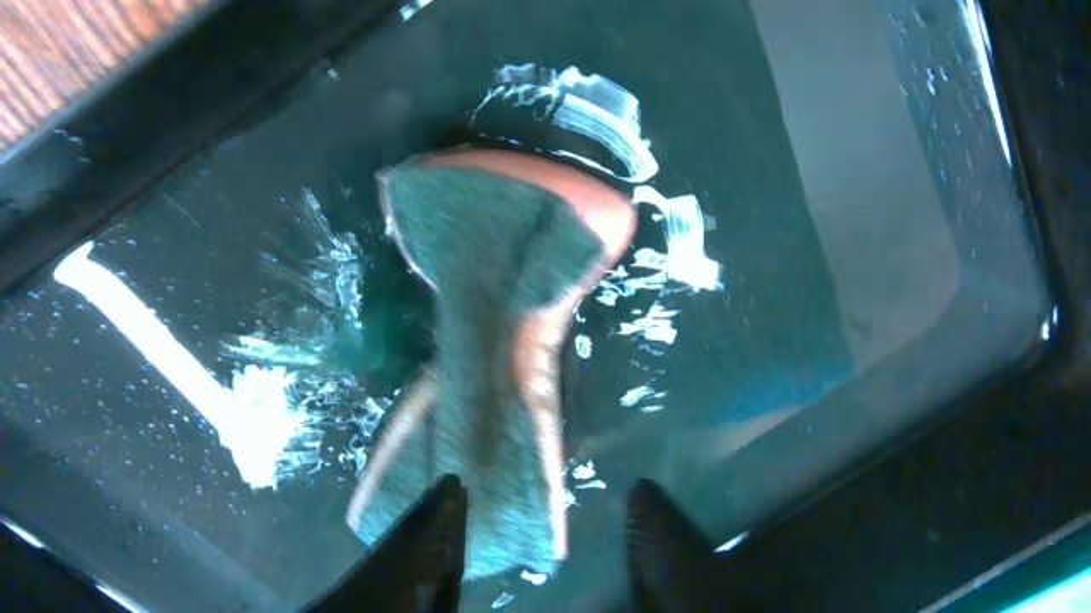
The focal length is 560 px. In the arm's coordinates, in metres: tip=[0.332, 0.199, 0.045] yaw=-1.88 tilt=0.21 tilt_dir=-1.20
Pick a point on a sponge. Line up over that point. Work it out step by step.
Sponge: at (513, 229)
Going straight down, the gripper lands at: (525, 431)
Error right in the image: about -0.002 m
Error up in the image: about 0.043 m
Image right, in the arm's axes = (cos(yaw), sin(yaw)) = (cos(-1.88), sin(-1.88)) = (-0.304, -0.953)
Image up, in the arm's axes = (-sin(yaw), cos(yaw)) = (0.953, -0.304)
Move = error right * image right + error up * image up = -0.002 * (-0.304, -0.953) + 0.043 * (0.953, -0.304) = (0.042, -0.011) m
Target = tip + move = (0.332, 0.199) + (0.042, -0.011) = (0.374, 0.188) m
Length of the move = sqrt(0.042^2 + (-0.011)^2) = 0.043 m
Lined up before the move (within 0.02 m)? 0.043 >= 0.02, so no
